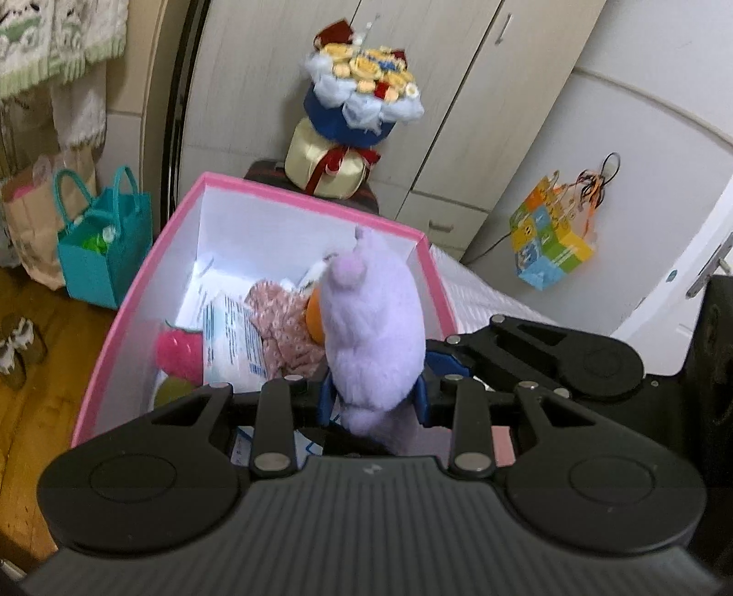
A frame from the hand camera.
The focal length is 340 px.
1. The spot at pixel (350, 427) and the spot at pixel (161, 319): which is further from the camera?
The spot at pixel (161, 319)
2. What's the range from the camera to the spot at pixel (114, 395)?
12.7 cm
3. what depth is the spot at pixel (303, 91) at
75.1 cm
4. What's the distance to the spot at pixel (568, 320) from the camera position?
78.2 cm
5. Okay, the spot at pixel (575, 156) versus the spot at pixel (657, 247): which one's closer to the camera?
The spot at pixel (657, 247)
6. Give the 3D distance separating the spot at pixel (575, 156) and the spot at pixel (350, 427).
103.9 cm
